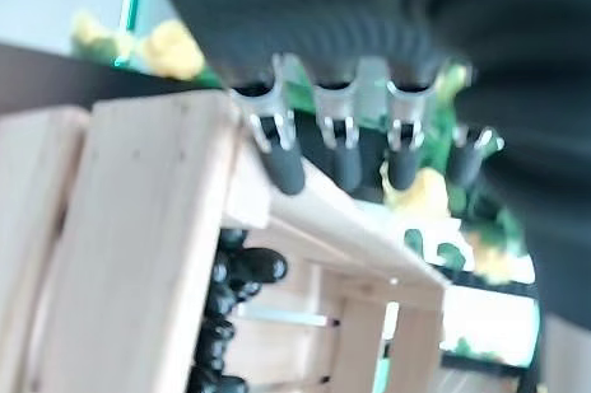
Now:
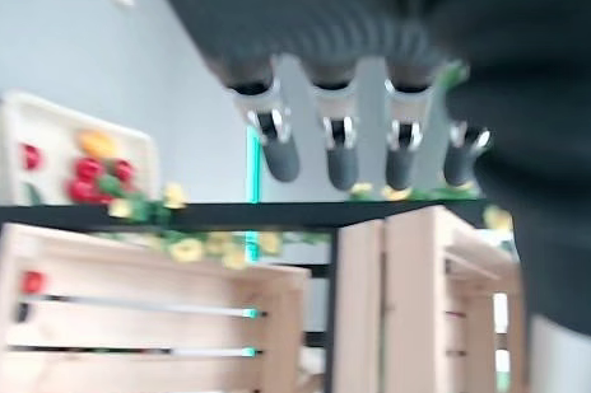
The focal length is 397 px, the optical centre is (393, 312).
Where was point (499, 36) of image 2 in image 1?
on the gripper
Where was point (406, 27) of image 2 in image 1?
on the gripper
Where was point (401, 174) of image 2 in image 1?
on the gripper
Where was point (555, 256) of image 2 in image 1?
on the gripper
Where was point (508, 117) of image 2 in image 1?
on the gripper
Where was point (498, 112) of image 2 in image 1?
on the gripper
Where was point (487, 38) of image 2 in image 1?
on the gripper
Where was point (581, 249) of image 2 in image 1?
on the gripper
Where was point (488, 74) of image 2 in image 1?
on the gripper
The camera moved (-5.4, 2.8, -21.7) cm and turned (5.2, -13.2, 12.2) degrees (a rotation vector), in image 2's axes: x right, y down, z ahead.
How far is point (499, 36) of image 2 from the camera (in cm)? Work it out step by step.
Same point in image 1: it moves with the camera, so can't triangulate
Depth by eye ≈ 5.5 cm
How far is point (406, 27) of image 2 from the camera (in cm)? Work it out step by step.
Same point in image 1: it moves with the camera, so can't triangulate
Depth by eye ≈ 7.1 cm
